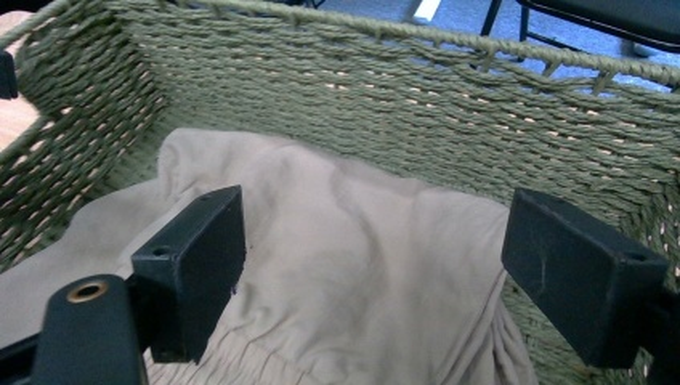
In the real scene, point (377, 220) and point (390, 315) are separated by 6.3 centimeters, point to point.
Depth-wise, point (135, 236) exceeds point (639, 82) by 8.1 centimeters.
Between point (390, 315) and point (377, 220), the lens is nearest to point (390, 315).
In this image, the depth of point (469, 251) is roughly 17.3 centimeters.
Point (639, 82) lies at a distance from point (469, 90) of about 6.9 centimeters.
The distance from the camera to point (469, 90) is 18.1 centimeters.
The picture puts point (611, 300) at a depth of 6.3 centimeters.
